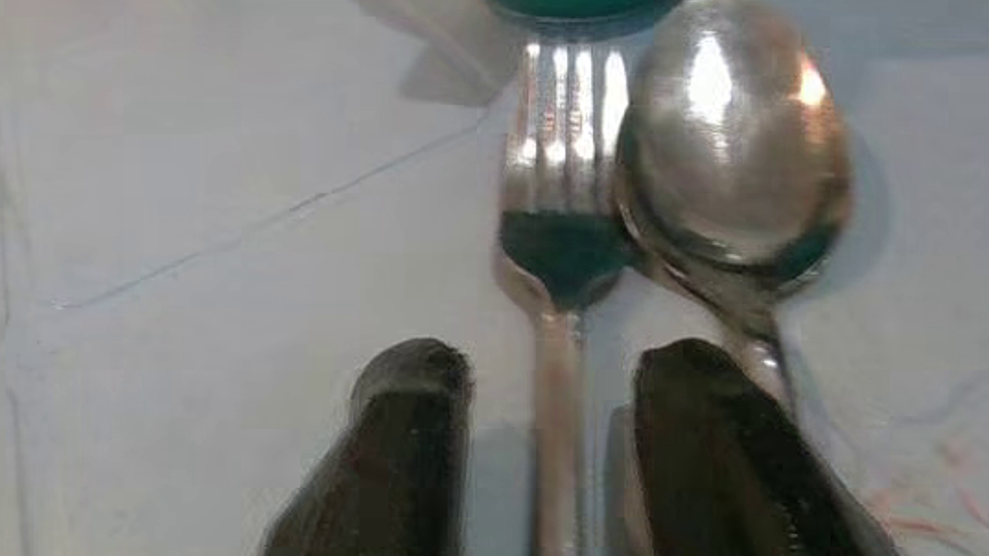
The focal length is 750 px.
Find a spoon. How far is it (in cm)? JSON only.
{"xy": [732, 179], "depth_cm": 12.8}
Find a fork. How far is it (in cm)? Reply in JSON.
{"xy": [564, 247], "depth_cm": 13.2}
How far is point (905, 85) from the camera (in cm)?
15.6
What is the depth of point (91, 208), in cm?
14.8
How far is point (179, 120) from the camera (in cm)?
16.9
